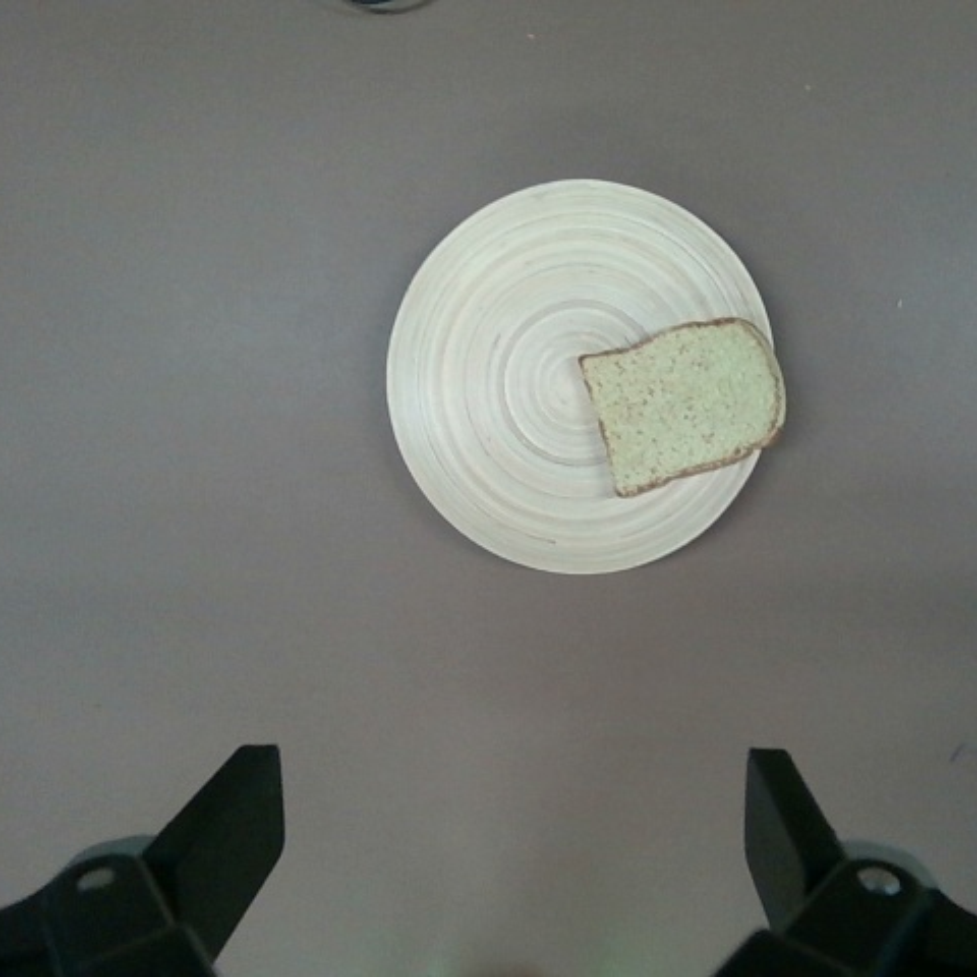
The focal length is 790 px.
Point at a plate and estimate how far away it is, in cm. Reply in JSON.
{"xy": [568, 269], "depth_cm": 62.0}
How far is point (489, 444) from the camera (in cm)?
64.2
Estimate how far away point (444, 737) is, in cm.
69.6
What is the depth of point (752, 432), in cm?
59.1
